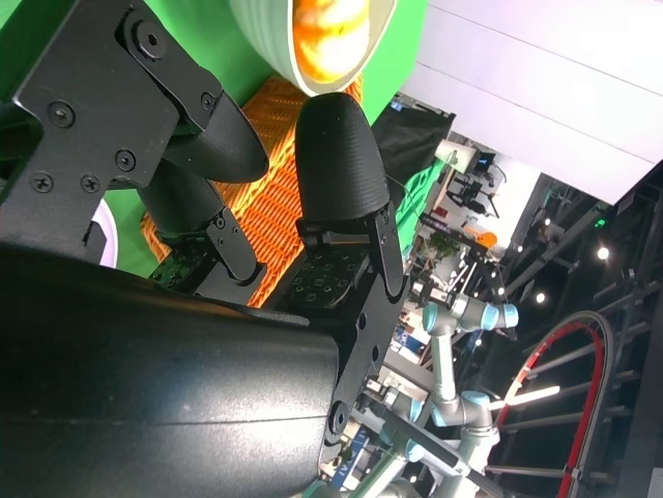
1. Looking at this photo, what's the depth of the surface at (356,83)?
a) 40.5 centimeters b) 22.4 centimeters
a
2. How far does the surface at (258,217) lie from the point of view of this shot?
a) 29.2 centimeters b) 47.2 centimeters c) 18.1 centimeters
b
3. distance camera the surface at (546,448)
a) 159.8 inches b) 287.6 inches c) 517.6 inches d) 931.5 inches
a
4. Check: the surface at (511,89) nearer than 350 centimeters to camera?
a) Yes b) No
a
